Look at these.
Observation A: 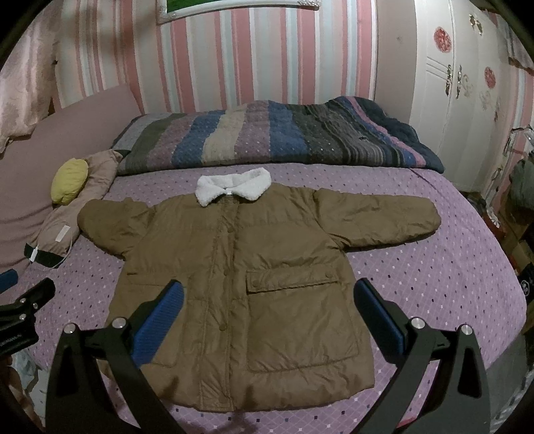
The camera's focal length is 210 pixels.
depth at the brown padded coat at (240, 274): 17in.
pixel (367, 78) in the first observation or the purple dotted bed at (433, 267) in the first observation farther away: Pixel (367, 78) in the first observation.
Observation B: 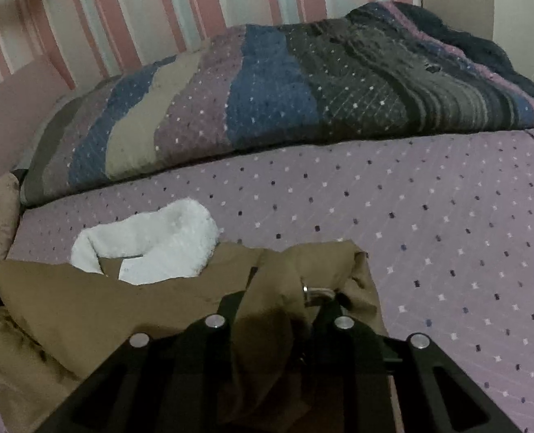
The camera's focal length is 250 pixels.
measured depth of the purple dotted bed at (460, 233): 11in.
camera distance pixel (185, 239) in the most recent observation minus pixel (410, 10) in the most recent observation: -18in.
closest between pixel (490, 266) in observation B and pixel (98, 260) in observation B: Pixel (490, 266) in observation B.
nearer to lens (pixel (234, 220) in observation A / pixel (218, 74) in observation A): Pixel (234, 220) in observation A.
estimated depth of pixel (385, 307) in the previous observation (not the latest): 3in.
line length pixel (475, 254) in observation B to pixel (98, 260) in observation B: 22in.
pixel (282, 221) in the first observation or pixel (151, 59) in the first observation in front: Pixel (282, 221) in the first observation.
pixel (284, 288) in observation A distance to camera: 16in.
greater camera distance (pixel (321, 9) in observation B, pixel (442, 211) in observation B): Pixel (321, 9) in observation B.
